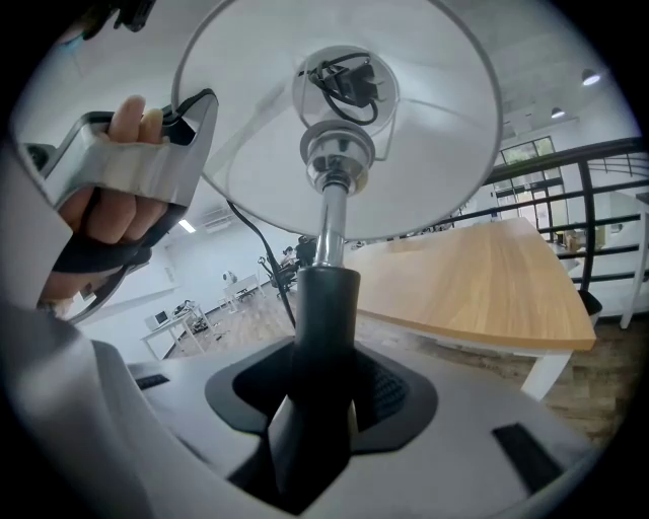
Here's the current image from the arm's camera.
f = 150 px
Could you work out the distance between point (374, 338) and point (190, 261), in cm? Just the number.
607.5
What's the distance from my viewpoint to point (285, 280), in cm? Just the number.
370.3
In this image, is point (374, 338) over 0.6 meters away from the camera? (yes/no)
Yes.
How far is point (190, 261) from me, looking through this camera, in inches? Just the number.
171.3
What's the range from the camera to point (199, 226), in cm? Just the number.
453.2
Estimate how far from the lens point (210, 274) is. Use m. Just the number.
4.626
